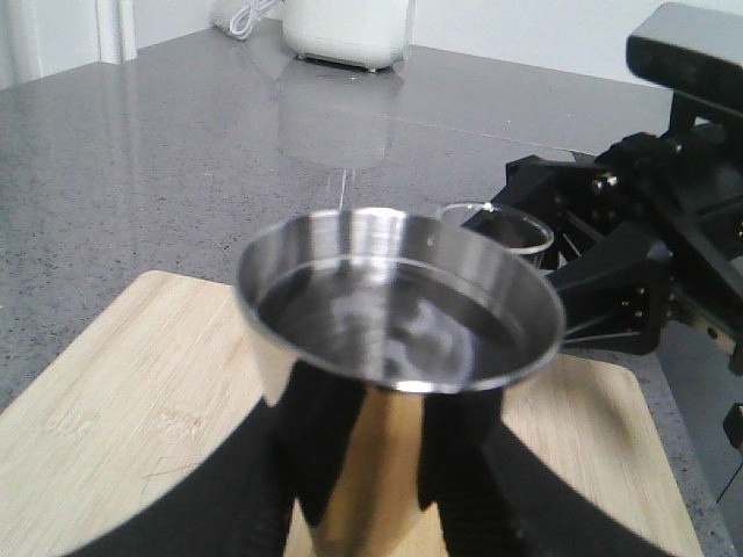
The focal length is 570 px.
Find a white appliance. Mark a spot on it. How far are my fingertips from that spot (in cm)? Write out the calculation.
Where the fingertips would meet: pixel (370, 417), depth ≈ 11.6 cm
White appliance: pixel (365, 34), depth ≈ 88.9 cm
Ahead = object depth - fingertip depth = 88.9 - 11.6 = 77.3 cm
Right of the fingertips ≈ -1.0 cm
Down from the fingertips ≈ -37.5 cm
Total distance = √(ahead² + right² + down²) = √(77.3² + (-1.0)² + (-37.5)²) = 85.9 cm
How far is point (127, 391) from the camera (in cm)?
24.9
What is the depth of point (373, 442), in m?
0.075
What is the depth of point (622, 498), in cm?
23.4
